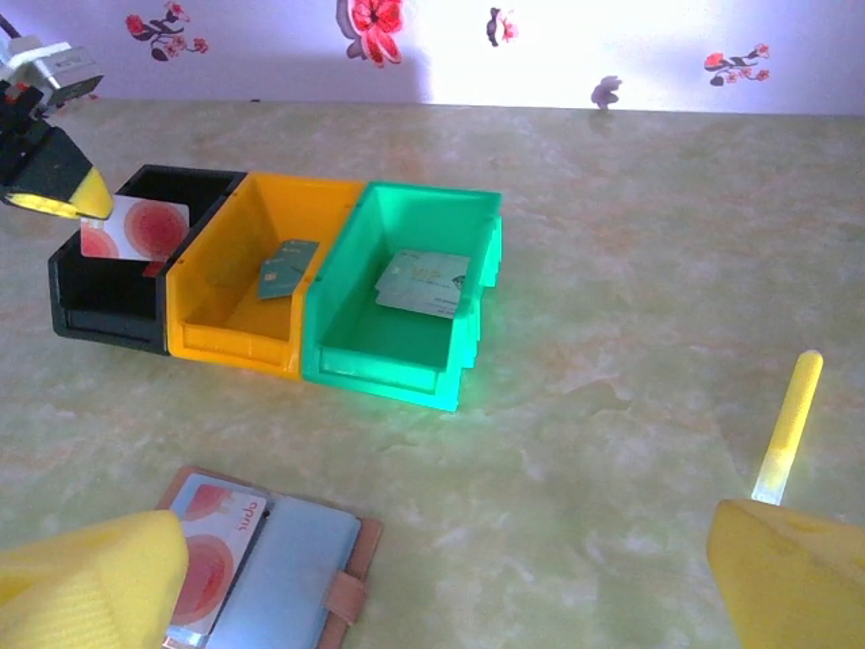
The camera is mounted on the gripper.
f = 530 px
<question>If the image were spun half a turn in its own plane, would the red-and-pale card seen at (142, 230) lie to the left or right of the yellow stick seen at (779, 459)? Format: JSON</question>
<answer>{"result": "right"}</answer>
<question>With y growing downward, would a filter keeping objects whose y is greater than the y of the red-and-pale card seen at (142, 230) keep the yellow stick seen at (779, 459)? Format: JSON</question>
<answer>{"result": "yes"}</answer>
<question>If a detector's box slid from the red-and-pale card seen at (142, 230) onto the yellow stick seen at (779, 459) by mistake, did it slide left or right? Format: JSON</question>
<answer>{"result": "right"}</answer>
